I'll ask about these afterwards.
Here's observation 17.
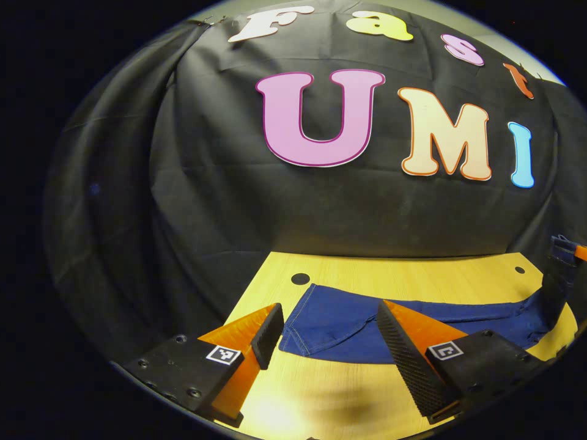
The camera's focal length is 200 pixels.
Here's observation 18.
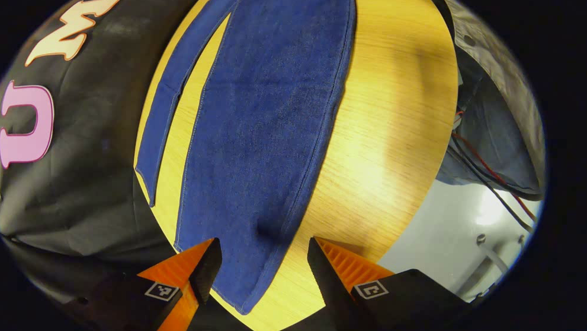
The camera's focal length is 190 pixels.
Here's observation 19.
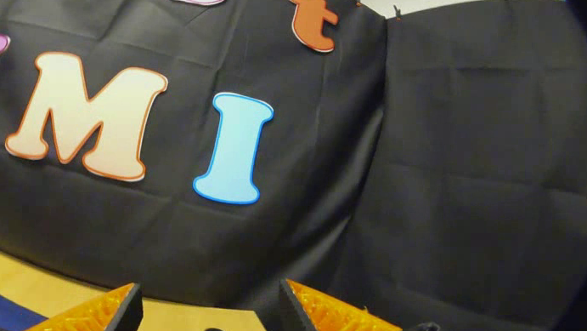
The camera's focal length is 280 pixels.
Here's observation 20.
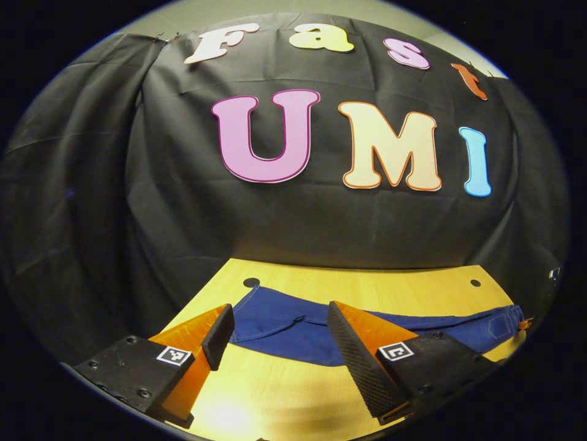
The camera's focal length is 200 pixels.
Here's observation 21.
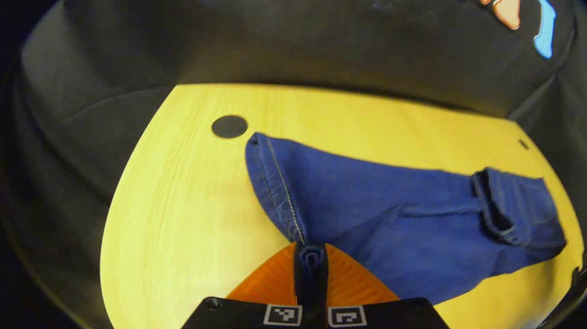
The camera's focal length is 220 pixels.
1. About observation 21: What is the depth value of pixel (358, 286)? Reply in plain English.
It's 88 millimetres away.
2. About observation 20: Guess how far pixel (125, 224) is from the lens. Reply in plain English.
The camera is 553 millimetres from pixel (125, 224).
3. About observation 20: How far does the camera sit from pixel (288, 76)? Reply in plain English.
It's roughly 398 millimetres from the lens.
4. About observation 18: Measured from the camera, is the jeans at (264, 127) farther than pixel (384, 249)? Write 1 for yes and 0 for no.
1
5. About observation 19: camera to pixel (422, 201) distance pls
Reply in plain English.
Roughly 851 millimetres.
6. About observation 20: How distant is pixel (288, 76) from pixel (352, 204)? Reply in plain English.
The distance is about 456 millimetres.
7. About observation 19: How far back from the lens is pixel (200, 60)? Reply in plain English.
Approximately 740 millimetres.
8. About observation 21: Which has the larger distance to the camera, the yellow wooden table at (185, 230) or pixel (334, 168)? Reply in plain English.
Looks like pixel (334, 168).
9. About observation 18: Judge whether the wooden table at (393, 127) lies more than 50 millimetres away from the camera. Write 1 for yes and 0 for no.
1
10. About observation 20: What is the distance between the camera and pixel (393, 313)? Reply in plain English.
I'd say 412 millimetres.
